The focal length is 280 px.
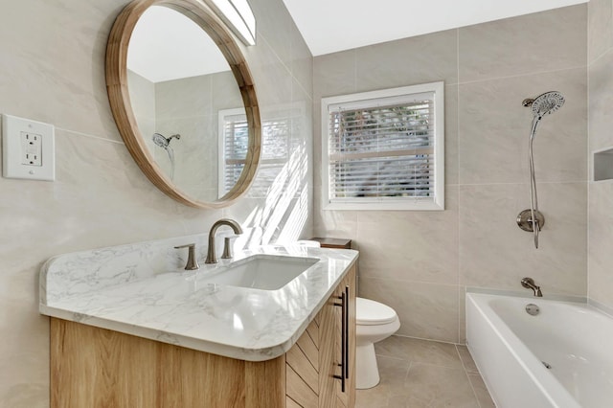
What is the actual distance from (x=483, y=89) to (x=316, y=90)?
1.30 metres

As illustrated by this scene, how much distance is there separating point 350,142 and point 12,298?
221 centimetres

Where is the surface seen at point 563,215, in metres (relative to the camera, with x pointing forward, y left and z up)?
(1.89, -1.73, -0.08)

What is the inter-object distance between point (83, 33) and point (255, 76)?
0.86 meters

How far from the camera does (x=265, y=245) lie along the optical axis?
1570mm

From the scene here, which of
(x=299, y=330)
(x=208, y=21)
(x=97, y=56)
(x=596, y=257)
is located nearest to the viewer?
(x=299, y=330)

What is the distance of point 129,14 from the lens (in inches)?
31.3

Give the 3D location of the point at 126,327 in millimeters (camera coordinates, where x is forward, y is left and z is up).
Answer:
(543, 349, -239)

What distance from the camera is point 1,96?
0.57 meters

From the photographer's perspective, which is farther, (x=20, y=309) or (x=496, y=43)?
(x=496, y=43)

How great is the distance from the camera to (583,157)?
73.0 inches

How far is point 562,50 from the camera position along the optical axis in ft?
6.26

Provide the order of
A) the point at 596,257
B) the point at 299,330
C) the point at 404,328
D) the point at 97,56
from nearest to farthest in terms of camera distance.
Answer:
the point at 299,330 → the point at 97,56 → the point at 596,257 → the point at 404,328

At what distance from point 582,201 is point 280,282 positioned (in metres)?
2.09

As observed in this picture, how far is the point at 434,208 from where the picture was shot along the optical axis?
7.03 ft

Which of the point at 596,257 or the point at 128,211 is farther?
the point at 596,257

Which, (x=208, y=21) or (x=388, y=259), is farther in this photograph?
(x=388, y=259)

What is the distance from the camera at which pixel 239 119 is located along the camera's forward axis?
4.46 feet

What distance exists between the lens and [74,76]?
701mm

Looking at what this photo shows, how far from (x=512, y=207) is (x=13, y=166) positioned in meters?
2.51

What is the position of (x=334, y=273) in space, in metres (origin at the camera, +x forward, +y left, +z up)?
(0.94, -0.09, -0.23)

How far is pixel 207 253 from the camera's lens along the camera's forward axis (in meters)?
1.12

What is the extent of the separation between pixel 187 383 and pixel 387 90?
7.65 feet
